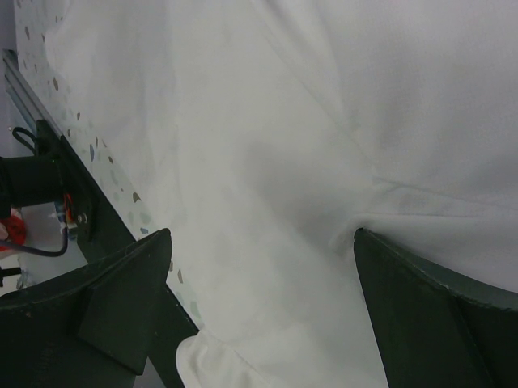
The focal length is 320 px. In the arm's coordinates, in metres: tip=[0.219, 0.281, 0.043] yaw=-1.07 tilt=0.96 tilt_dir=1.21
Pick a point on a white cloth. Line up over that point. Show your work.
White cloth: pixel (273, 127)
Spot straight below the gripper: (306, 222)
Error right in the picture ~ -0.022 m
Error up in the picture ~ 0.051 m
Picture right, in the arm's axes = (cos(yaw), sin(yaw)) = (cos(-1.07), sin(-1.07)) = (0.480, -0.877)
Picture up, in the arm's axes = (-sin(yaw), cos(yaw)) = (0.877, 0.480)
Move = error right * picture right + error up * picture up = -0.022 * (0.480, -0.877) + 0.051 * (0.877, 0.480) = (0.034, 0.044) m
Target = tip + move = (0.219, 0.281) + (0.034, 0.044) = (0.253, 0.325) m
Length of the move = sqrt(0.034**2 + 0.044**2) = 0.056 m
Lined up before moving (within 0.02 m)? 0.056 >= 0.02, so no
